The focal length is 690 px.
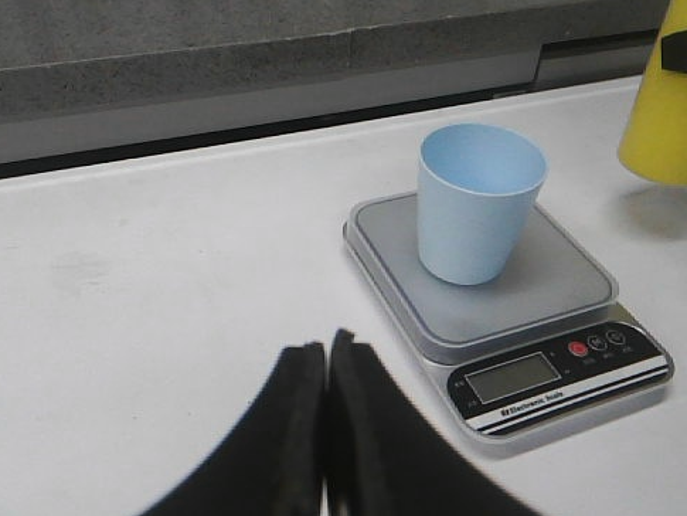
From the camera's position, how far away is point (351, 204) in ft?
1.854

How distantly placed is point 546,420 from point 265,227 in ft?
0.820

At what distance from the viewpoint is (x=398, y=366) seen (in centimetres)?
44.2

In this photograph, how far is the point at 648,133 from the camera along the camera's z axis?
49.8cm

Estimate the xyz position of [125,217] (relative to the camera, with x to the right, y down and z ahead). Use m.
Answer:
(-0.169, -0.031, 0.536)

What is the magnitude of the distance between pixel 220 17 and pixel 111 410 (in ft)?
1.151

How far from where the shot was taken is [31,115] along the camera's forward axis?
0.539 metres

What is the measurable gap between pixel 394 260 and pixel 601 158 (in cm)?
28.1

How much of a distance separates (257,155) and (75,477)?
32.0 centimetres

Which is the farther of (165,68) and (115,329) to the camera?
(165,68)

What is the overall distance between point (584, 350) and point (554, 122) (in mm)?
315

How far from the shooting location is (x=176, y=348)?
0.444 m

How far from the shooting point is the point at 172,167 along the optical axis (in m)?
0.588

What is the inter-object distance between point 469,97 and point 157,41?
320mm

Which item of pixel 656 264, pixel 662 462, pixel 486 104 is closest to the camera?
pixel 662 462

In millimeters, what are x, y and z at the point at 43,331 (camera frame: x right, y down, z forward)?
(-194, 47, 448)

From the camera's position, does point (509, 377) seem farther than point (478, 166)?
No

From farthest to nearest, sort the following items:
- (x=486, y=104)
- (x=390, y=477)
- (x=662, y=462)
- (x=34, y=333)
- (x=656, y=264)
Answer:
(x=486, y=104) > (x=656, y=264) > (x=34, y=333) > (x=662, y=462) > (x=390, y=477)

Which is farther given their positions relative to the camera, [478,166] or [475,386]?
[478,166]

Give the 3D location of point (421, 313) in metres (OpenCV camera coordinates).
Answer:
(0.048, 0.034, 0.430)

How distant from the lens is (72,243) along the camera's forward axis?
1.675 feet

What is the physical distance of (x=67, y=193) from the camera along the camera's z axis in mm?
554

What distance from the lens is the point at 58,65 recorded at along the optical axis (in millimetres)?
516
